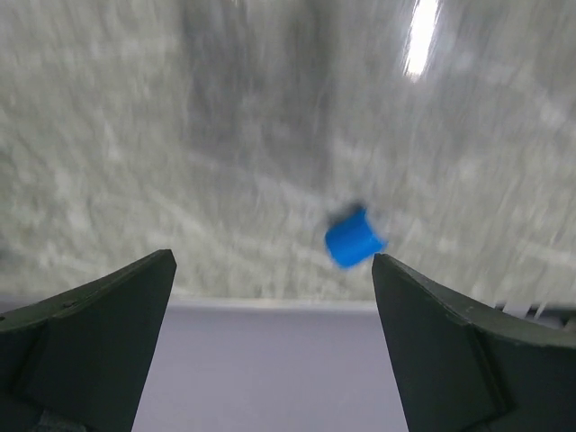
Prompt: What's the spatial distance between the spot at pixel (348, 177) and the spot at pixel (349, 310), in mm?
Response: Roughly 130 mm in a straight line.

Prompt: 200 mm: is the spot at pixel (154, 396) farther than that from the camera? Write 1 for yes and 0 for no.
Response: 1

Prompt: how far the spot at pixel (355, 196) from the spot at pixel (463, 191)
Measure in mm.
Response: Just about 65 mm.

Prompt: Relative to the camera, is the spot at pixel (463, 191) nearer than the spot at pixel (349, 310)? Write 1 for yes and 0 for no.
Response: 1

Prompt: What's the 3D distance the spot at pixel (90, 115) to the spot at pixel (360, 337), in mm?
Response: Looks like 269 mm.

